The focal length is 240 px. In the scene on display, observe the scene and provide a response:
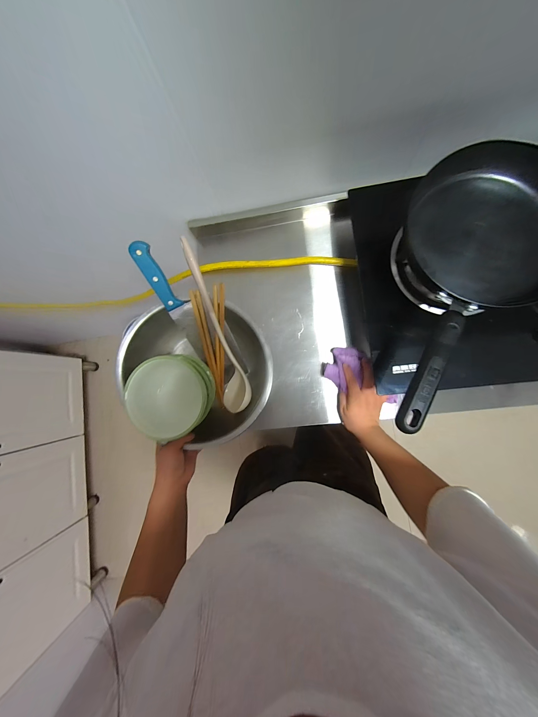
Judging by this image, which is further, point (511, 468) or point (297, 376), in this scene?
point (511, 468)

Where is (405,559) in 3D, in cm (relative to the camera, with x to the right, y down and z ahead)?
(11.2, 16.4, 19.9)

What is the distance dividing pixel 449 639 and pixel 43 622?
5.394 feet

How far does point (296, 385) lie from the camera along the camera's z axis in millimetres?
555

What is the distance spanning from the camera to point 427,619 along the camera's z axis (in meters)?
0.158

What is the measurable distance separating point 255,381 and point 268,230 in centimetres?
63.5

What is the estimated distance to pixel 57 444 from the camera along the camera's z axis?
1.143m

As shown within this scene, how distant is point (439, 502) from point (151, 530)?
1.314 ft

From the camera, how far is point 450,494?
311 millimetres

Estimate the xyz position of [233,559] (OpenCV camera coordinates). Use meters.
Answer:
(-0.034, 0.191, 0.231)

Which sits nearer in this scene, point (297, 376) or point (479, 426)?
point (297, 376)

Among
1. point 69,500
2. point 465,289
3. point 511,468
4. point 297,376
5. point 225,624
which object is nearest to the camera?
point 225,624

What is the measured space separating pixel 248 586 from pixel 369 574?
0.100 meters

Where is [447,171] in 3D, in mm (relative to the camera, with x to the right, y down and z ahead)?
(282, -295, 385)

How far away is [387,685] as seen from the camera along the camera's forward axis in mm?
136

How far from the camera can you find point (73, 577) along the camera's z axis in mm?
1149

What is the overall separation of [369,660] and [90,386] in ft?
5.513

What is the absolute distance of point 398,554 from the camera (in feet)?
0.670

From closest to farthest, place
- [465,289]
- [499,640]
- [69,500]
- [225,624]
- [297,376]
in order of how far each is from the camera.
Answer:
1. [499,640]
2. [225,624]
3. [465,289]
4. [297,376]
5. [69,500]

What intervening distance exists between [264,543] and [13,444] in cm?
128.0

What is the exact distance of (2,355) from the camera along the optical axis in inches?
38.87

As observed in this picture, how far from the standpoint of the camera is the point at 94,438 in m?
1.454

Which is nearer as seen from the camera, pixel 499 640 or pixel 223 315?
pixel 499 640
